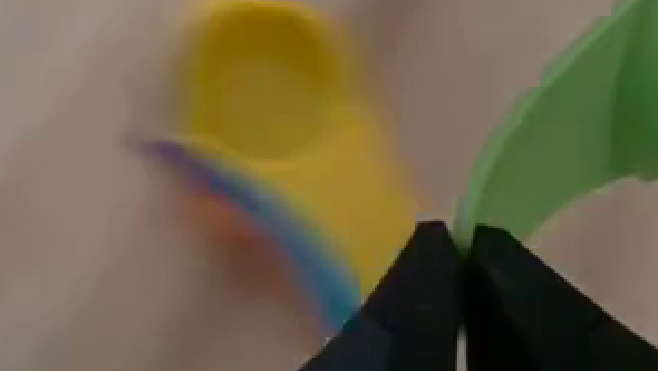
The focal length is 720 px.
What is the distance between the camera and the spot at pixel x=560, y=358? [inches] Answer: 2.6 inches
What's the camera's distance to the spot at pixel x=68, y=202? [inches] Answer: 11.8 inches
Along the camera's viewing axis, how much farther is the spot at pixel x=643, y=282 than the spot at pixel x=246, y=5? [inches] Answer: 2.0 inches
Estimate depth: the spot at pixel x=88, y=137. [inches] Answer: 12.2 inches
